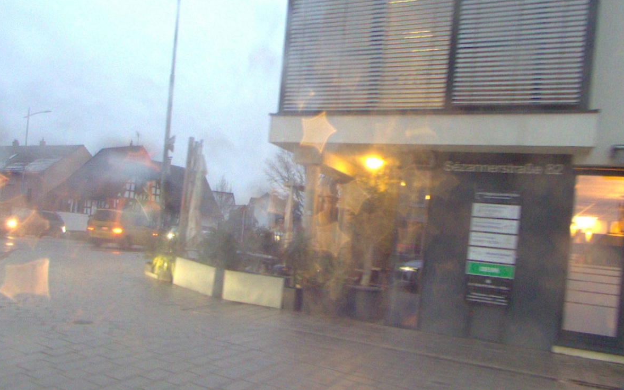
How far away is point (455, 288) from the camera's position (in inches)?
339

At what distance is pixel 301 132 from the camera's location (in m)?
9.21

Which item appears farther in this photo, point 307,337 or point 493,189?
point 493,189

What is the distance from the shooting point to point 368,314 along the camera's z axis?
9479 mm

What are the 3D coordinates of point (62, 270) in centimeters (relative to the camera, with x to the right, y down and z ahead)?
(-514, 148, 1032)

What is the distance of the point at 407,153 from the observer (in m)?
9.10

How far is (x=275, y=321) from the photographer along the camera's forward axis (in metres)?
8.23

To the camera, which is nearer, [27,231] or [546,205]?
[546,205]

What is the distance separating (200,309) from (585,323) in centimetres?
602

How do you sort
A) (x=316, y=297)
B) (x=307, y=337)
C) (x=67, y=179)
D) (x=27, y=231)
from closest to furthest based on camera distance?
(x=307, y=337) < (x=316, y=297) < (x=27, y=231) < (x=67, y=179)

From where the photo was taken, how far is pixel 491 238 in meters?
8.49

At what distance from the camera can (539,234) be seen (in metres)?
8.31

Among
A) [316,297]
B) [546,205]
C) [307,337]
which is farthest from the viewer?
[316,297]

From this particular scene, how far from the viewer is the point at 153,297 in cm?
870

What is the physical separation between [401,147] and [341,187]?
3784 mm

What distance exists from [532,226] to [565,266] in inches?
29.8

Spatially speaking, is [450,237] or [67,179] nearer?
[450,237]

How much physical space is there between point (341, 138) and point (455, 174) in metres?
1.93

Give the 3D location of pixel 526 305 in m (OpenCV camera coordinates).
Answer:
(3.30, 1.65, 8.25)

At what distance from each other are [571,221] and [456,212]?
1.66m

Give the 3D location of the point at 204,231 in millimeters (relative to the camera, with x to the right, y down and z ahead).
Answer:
(-2429, 795, 11683)

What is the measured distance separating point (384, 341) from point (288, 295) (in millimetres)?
2612

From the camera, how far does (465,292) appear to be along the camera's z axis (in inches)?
337
